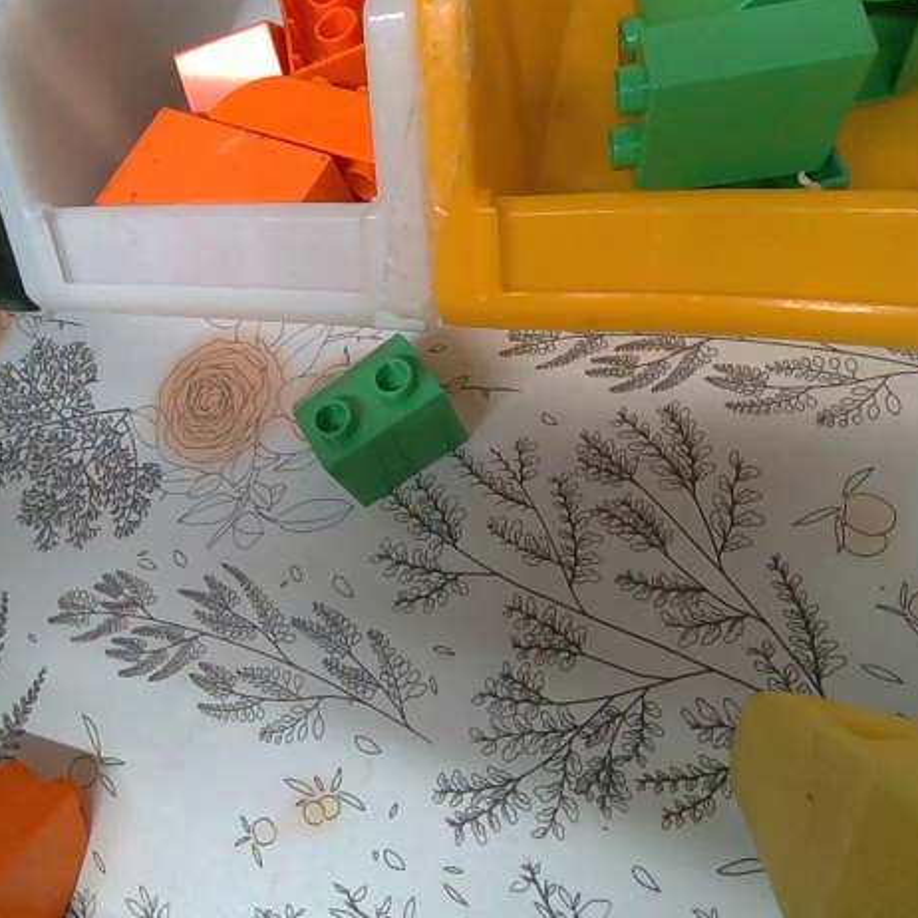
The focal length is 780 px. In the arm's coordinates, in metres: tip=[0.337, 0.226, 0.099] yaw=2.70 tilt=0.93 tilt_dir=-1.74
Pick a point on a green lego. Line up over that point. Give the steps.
Green lego: at (380, 422)
Spot straight below the gripper: (490, 765)
Error right in the image ≈ -0.012 m
Error up in the image ≈ 0.070 m
Image right, in the arm's axes = (cos(yaw), sin(yaw)) = (cos(2.70), sin(2.70)) = (-0.904, 0.427)
Image up, in the arm's axes = (-sin(yaw), cos(yaw)) = (-0.427, -0.904)
Move = error right × image right + error up × image up = -0.012 × (-0.904, 0.427) + 0.070 × (-0.427, -0.904) = (-0.019, -0.068) m
New position = tip + move = (0.337, 0.226) + (-0.019, -0.068) = (0.318, 0.158) m
Distance to move = √((-0.019)² + (-0.068)²) = 0.071 m
Lined up to begin with (within 0.02 m)? 0.071 ≥ 0.02, so no
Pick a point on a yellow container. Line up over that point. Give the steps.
Yellow container: at (549, 243)
Spot straight below the gripper: (490, 765)
Error right in the image ≈ 0.030 m
Error up in the image ≈ 0.096 m
Image right, in the arm's axes = (cos(yaw), sin(yaw)) = (cos(2.70), sin(2.70)) = (-0.904, 0.427)
Image up, in the arm's axes = (-sin(yaw), cos(yaw)) = (-0.427, -0.904)
Move = error right × image right + error up × image up = 0.030 × (-0.904, 0.427) + 0.096 × (-0.427, -0.904) = (-0.068, -0.074) m
New position = tip + move = (0.337, 0.226) + (-0.068, -0.074) = (0.269, 0.152) m
Distance to move = √((-0.068)² + (-0.074)²) = 0.100 m
Lined up to begin with (within 0.02 m)? 0.100 ≥ 0.02, so no
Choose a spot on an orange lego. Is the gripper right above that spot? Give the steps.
Orange lego: at (22, 863)
Spot straight below the gripper: (490, 765)
Error right in the image ≈ -0.101 m
Error up in the image ≈ -0.018 m
Image right, in the arm's axes = (cos(yaw), sin(yaw)) = (cos(2.70), sin(2.70)) = (-0.904, 0.427)
Image up, in the arm's axes = (-sin(yaw), cos(yaw)) = (-0.427, -0.904)
Move = error right × image right + error up × image up = -0.101 × (-0.904, 0.427) + (-0.018) × (-0.427, -0.904) = (0.099, -0.027) m
New position = tip + move = (0.337, 0.226) + (0.099, -0.027) = (0.436, 0.199) m
Distance to move = √(0.099² + (-0.027)²) = 0.103 m
Lined up (within 0.02 m)? 0.103 ≥ 0.02, so no
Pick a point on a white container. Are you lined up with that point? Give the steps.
White container: at (62, 62)
Spot straight below the gripper: (490, 765)
Error right in the image ≈ -0.088 m
Error up in the image ≈ 0.176 m
Image right, in the arm's axes = (cos(yaw), sin(yaw)) = (cos(2.70), sin(2.70)) = (-0.904, 0.427)
Image up, in the arm's axes = (-sin(yaw), cos(yaw)) = (-0.427, -0.904)
Move = error right × image right + error up × image up = -0.088 × (-0.904, 0.427) + 0.176 × (-0.427, -0.904) = (0.004, -0.197) m
New position = tip + move = (0.337, 0.226) + (0.004, -0.197) = (0.341, 0.029) m
Distance to move = √(0.004² + (-0.197)²) = 0.197 m
Lined up (within 0.02 m)? 0.197 ≥ 0.02, so no
